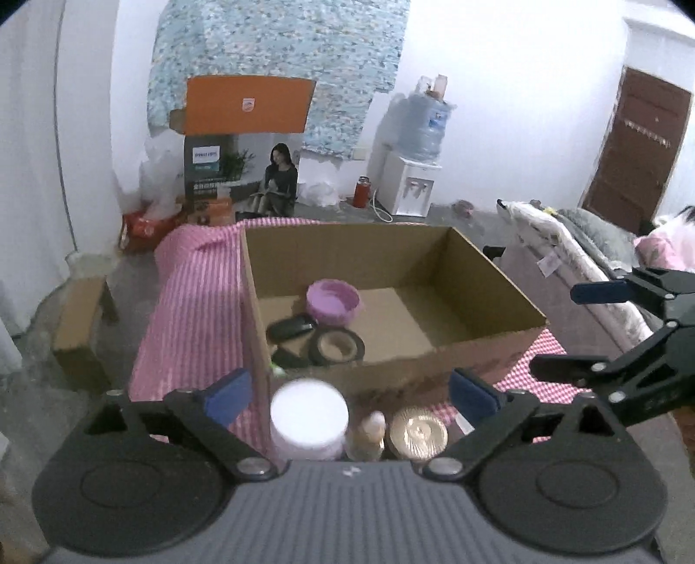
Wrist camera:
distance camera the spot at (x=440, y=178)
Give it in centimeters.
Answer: 209 centimeters
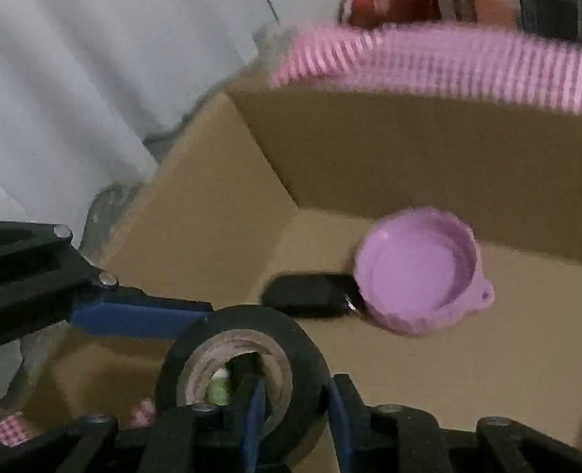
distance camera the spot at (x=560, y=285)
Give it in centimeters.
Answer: 25 centimeters
